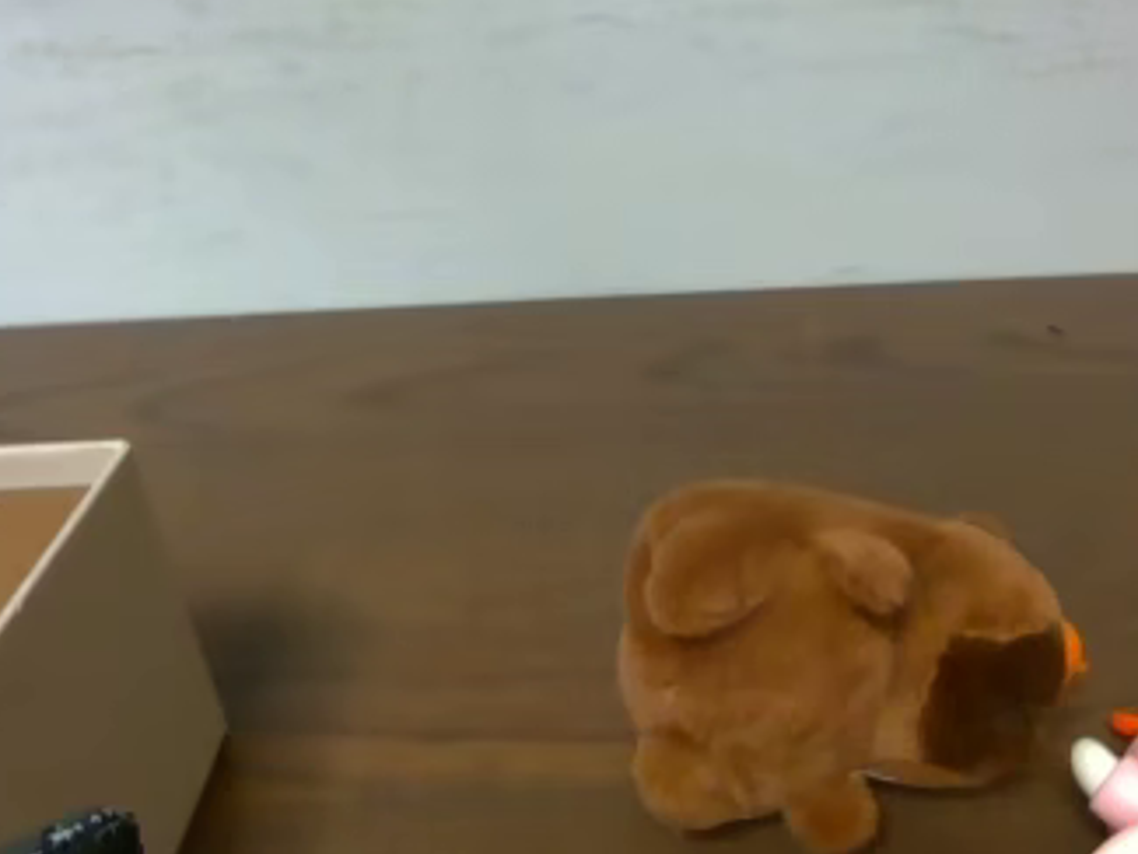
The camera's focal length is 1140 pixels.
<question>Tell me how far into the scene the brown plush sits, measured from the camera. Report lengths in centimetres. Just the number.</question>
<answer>27.4</answer>
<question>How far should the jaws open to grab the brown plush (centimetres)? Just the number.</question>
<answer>11.3</answer>
